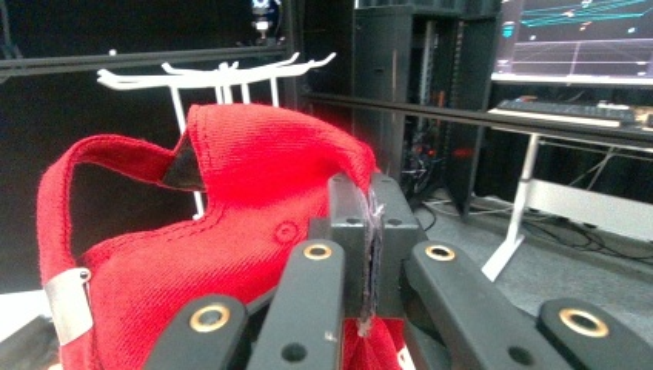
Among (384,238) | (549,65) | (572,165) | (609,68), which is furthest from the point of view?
(572,165)

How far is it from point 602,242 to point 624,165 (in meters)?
0.47

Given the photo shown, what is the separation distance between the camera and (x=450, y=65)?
6.502 ft

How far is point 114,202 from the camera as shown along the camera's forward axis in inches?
47.98

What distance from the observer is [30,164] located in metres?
1.00

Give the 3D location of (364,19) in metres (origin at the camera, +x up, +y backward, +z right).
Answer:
(0.775, -1.564, 0.180)

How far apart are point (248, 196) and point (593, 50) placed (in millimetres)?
1621

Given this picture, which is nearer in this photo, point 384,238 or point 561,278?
point 384,238

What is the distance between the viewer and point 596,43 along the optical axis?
125.4 centimetres

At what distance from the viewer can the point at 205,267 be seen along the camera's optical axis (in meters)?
0.12

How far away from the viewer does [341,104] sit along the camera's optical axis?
1.46 m

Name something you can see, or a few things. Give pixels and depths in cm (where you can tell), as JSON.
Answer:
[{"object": "red cap", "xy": [233, 232], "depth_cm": 13.1}, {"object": "rack", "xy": [224, 74]}, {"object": "keyboard", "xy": [572, 108], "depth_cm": 127.7}]

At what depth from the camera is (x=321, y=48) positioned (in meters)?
1.59

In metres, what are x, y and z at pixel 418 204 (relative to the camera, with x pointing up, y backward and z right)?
(-0.125, -2.119, 0.584)

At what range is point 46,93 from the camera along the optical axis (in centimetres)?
97.6

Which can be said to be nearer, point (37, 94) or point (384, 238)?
point (384, 238)

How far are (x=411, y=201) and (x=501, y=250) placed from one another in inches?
22.42

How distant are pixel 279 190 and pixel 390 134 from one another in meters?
1.66
